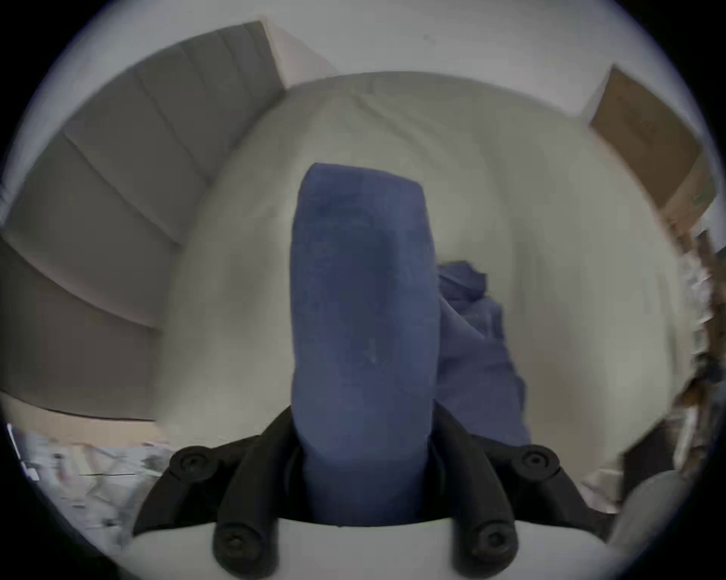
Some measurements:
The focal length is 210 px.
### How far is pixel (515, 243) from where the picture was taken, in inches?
That's 8.4 inches.

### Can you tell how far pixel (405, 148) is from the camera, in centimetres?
Approximately 29.6 centimetres.

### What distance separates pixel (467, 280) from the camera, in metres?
It's about 0.207 metres away.

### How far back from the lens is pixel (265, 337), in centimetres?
The camera is 22.1 centimetres from pixel (265, 337).

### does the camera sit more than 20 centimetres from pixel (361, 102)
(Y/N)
Y.

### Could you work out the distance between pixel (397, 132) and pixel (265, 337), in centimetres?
Around 39.3 centimetres.

